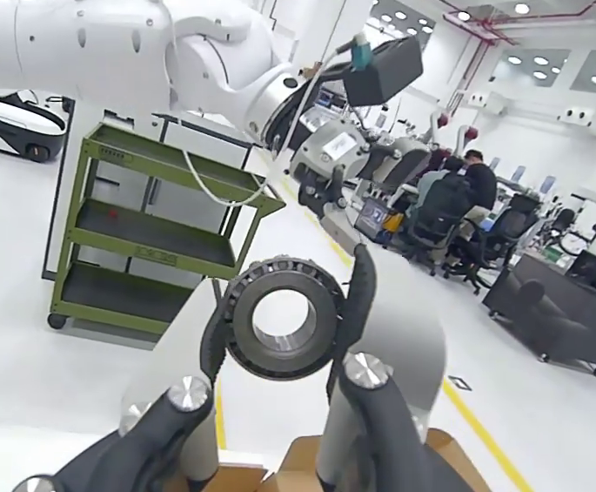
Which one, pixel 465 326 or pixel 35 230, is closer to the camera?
pixel 35 230

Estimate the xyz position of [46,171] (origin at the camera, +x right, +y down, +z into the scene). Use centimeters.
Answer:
(-178.9, -53.6, 282.6)

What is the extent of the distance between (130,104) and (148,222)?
127.4cm

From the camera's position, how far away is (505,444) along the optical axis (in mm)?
1985

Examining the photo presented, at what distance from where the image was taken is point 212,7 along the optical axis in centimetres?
38.8

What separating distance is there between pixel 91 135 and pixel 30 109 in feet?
7.026

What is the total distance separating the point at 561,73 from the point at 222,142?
21.597 ft

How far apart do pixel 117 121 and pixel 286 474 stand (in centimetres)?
144.0

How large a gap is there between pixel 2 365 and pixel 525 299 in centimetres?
330.2

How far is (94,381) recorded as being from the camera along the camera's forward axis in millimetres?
1357

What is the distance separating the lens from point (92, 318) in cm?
150.6

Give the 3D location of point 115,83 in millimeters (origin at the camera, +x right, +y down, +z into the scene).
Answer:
(-180, -159, 401)

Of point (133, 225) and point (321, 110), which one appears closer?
point (321, 110)

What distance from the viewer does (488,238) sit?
3909mm

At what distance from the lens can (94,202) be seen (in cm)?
159.5

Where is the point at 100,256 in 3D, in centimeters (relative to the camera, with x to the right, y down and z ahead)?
(-86.6, 4.2, 173.9)

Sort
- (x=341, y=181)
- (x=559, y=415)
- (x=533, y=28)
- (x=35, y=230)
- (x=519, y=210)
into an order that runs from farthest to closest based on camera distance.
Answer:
(x=533, y=28) → (x=519, y=210) → (x=559, y=415) → (x=35, y=230) → (x=341, y=181)

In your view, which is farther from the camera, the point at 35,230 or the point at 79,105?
the point at 35,230

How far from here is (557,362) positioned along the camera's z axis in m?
3.199

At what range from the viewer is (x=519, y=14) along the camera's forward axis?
644.6cm

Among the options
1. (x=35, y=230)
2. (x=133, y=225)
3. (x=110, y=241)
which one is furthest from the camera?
(x=35, y=230)

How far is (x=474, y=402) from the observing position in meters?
2.238

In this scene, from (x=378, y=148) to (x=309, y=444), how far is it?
1.232ft
